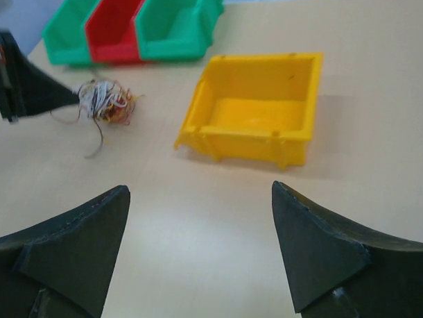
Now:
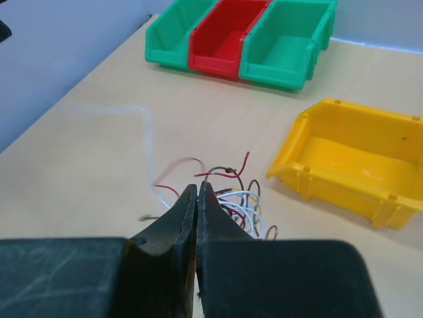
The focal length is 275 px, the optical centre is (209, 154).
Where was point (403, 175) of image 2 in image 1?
[302, 114]
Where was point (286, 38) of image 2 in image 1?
[186, 11]
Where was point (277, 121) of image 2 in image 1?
[185, 92]
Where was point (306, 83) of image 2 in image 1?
[209, 49]
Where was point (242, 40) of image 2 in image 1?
[133, 20]
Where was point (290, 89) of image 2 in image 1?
[193, 59]
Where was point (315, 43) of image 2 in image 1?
[200, 7]
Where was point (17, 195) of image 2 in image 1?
out of view
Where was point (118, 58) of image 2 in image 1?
hidden
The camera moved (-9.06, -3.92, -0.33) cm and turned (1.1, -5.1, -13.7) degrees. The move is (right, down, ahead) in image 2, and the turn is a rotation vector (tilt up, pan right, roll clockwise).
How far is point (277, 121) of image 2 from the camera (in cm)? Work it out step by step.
Same point in image 1: (185, 92)
Lens distortion: small
Corrected for the turn = (185, 92) rotated by (-1.1, 5.1, 13.7) degrees = (224, 97)
Shift in x = 224 − 277 = -53 px
Pixels from centre = 224 − 209 = 15 px
Depth = (focal length × move right − pixels from centre × move ahead) ÷ shift = (275 × (-9.06) − 15 × (-0.33)) ÷ (-53) = (-2491.5 − (-4.95)) ÷ (-53) = -2486.55 ÷ (-53) = 46.9 cm
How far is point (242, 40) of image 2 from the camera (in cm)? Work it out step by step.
Same point in image 1: (133, 20)
Lens distortion: small
Corrected for the turn = (133, 20) rotated by (-1.1, 5.1, 13.7) degrees = (191, 17)
Shift in x = 191 − 242 = -51 px
Pixels from centre = 191 − 209 = -18 px
Depth = (focal length × move right − pixels from centre × move ahead) ÷ shift = (275 × (-9.06) − (-18) × (-0.33)) ÷ (-51) = (-2491.5 − 5.94) ÷ (-51) = -2497.44 ÷ (-51) = 49.0 cm
